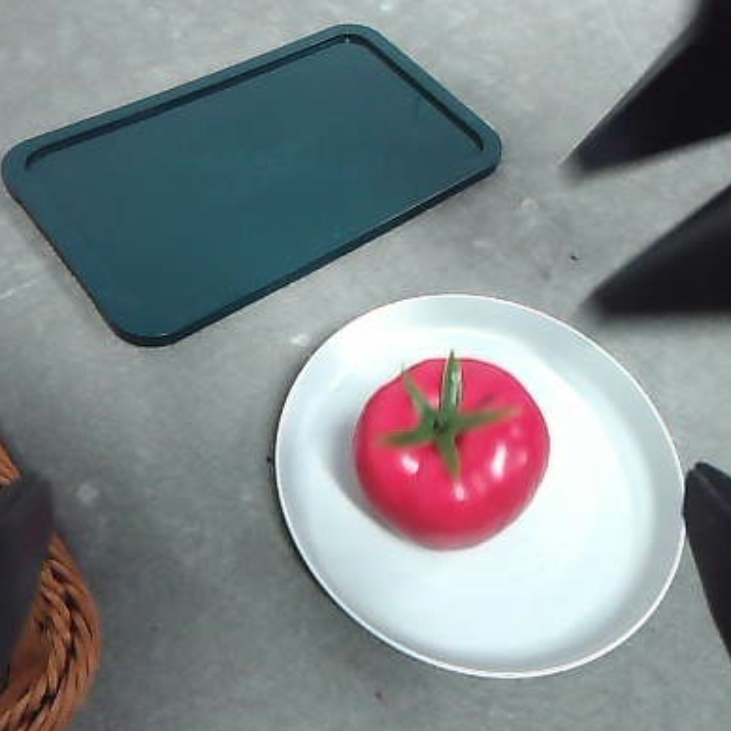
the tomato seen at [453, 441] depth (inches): 14.0
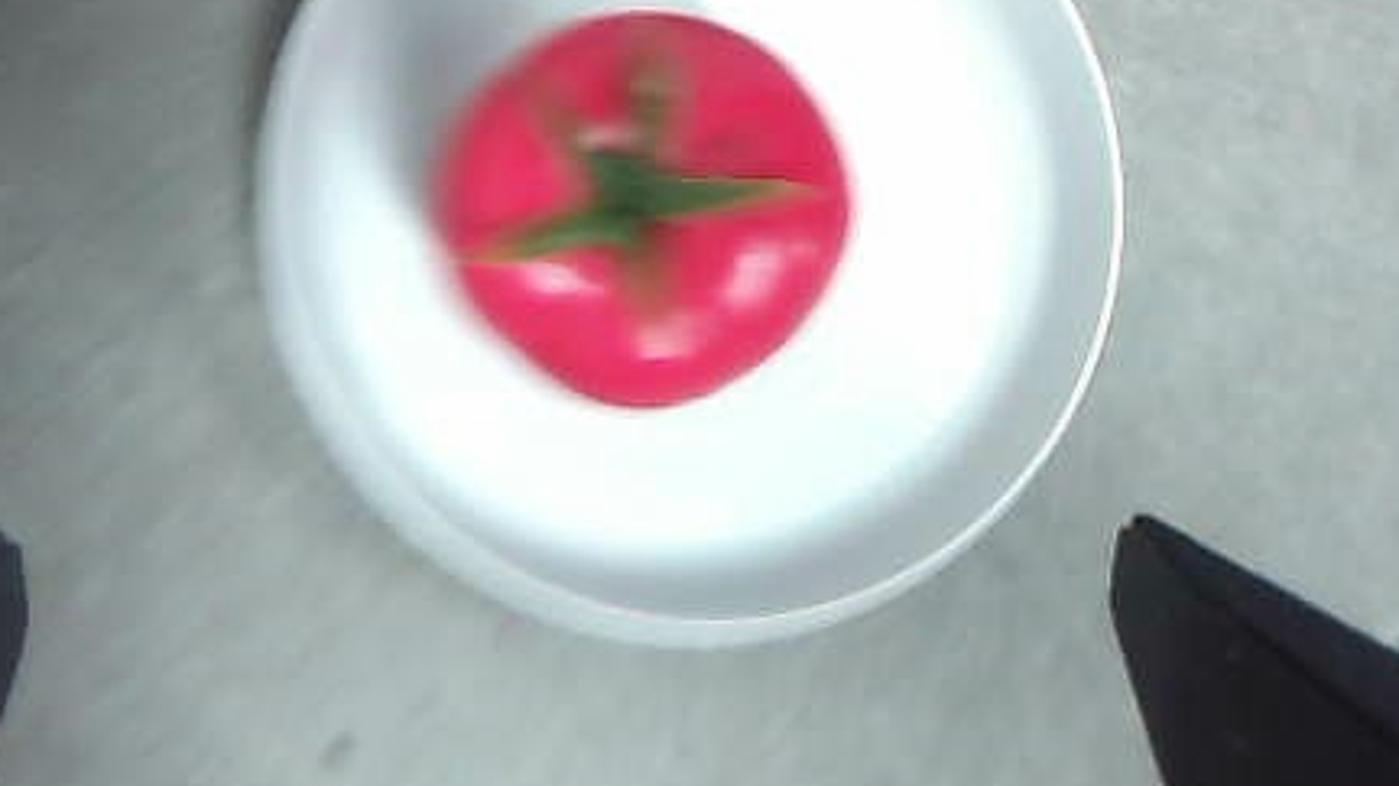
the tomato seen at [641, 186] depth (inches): 11.0
